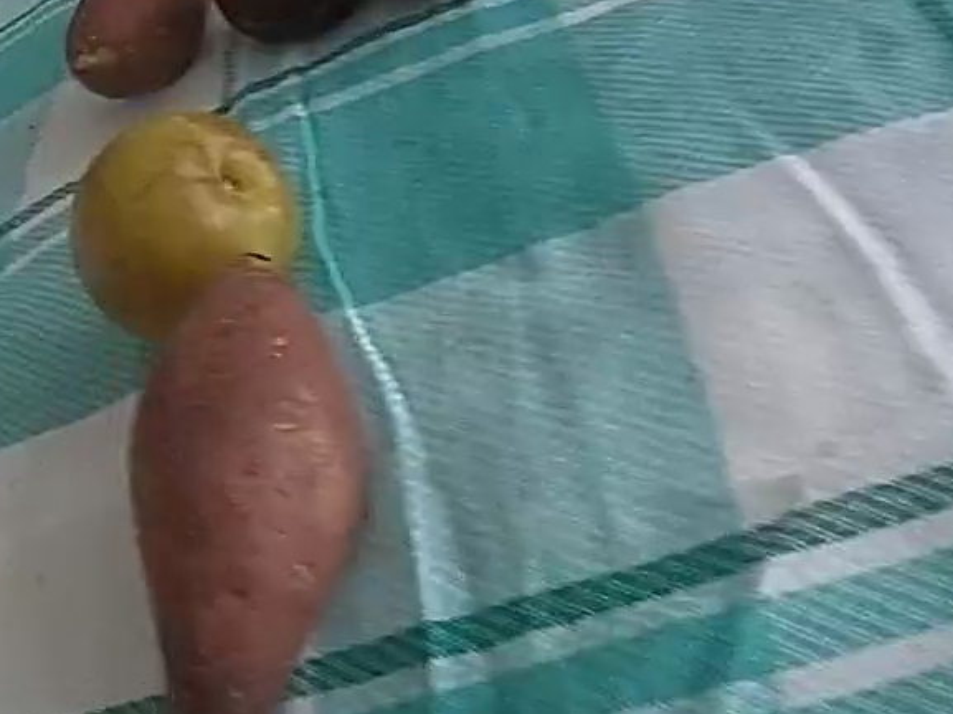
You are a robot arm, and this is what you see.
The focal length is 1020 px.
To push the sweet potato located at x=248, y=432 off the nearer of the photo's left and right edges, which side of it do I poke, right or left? right
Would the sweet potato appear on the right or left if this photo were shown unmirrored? left
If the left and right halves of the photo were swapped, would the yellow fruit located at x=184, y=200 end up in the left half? no
